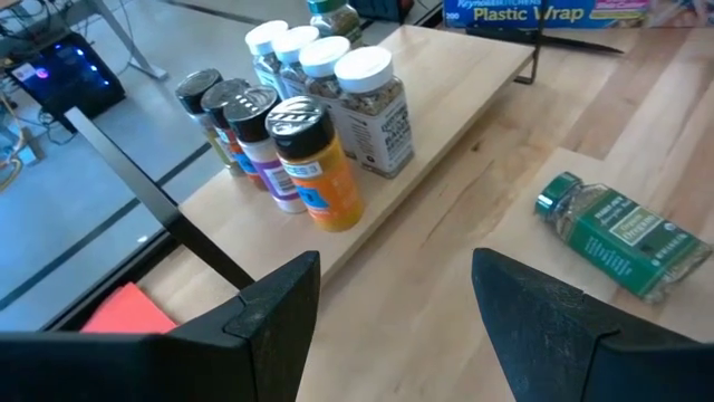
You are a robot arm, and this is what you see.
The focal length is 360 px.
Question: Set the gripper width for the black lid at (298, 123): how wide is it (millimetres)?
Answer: 38 millimetres

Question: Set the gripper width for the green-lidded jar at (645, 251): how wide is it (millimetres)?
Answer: 54 millimetres

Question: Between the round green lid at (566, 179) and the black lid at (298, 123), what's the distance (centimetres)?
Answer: 22.2 centimetres

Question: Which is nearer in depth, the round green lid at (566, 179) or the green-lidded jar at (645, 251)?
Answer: the green-lidded jar

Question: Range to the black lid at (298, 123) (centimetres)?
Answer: 23.9 centimetres

